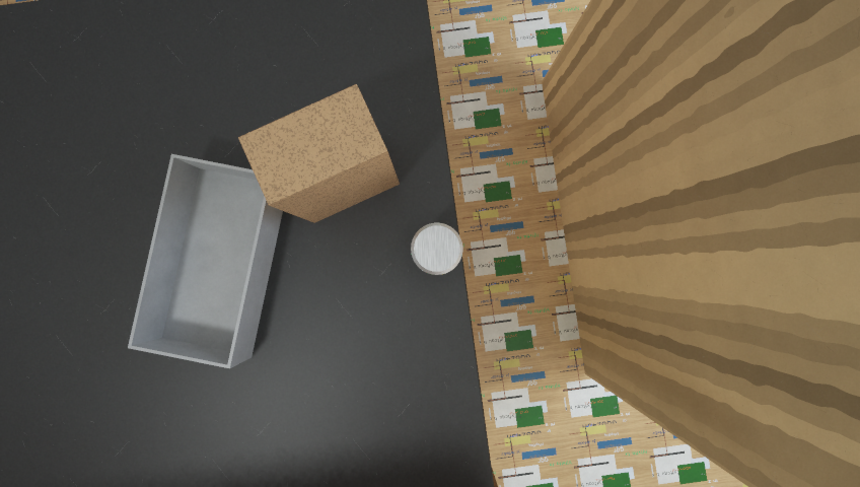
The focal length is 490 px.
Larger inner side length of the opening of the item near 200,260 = 26 centimeters
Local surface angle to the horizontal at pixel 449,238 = 1°
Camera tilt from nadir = 3°
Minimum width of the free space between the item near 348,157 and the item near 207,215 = 1 centimeter
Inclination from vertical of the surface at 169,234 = 0°
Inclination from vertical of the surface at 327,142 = 90°
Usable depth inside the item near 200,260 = 7 centimeters
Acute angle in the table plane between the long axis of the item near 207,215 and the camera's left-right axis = 79°
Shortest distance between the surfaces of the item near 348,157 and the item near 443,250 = 8 centimeters
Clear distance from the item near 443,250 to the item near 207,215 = 21 centimeters
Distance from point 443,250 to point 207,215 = 38 centimeters
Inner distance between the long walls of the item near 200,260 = 13 centimeters
